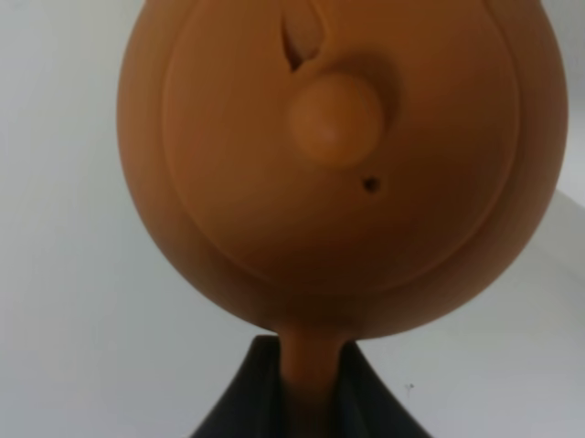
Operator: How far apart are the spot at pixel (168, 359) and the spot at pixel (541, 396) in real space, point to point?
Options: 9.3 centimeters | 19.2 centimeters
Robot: 19.2 centimeters
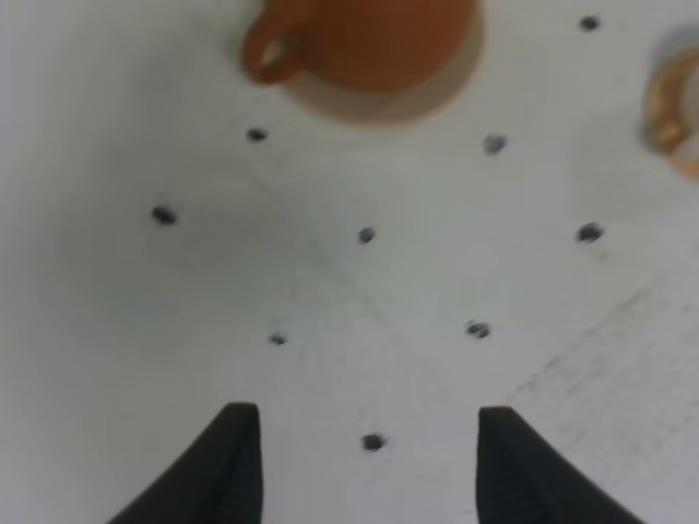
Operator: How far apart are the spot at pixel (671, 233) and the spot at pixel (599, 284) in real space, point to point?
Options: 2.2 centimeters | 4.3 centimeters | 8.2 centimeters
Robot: 4.3 centimeters
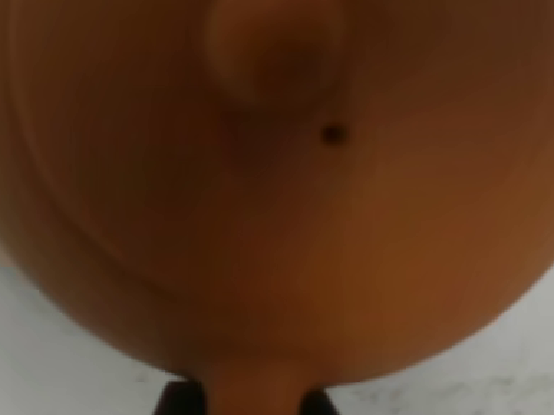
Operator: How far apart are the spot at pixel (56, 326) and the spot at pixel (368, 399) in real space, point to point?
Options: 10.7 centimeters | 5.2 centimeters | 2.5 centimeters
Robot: 10.7 centimeters
